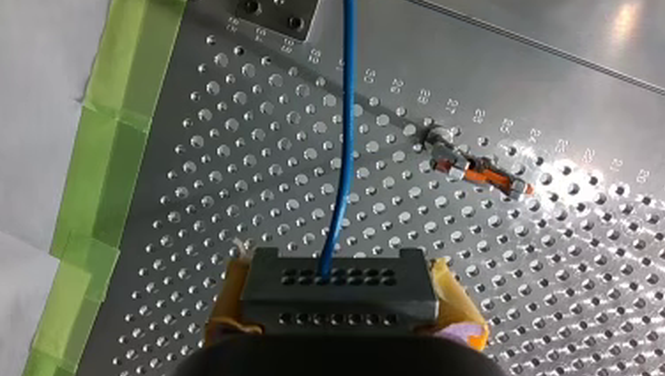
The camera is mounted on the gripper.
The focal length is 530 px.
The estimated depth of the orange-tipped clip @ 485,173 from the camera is 21.7 centimeters.
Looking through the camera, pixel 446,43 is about 36.1 centimeters away.
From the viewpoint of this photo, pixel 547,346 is 39.7 centimeters away.
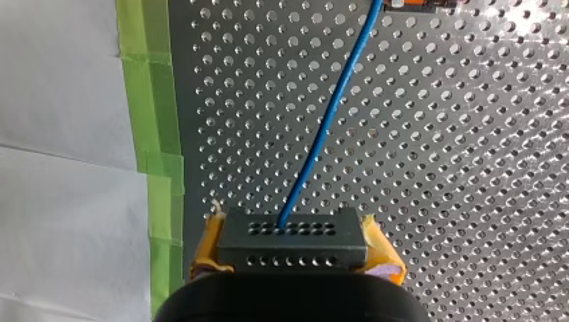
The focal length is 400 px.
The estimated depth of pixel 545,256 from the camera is 41.7 centimeters.
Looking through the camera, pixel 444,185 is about 40.0 centimeters away.
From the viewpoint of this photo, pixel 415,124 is 37.8 centimeters away.
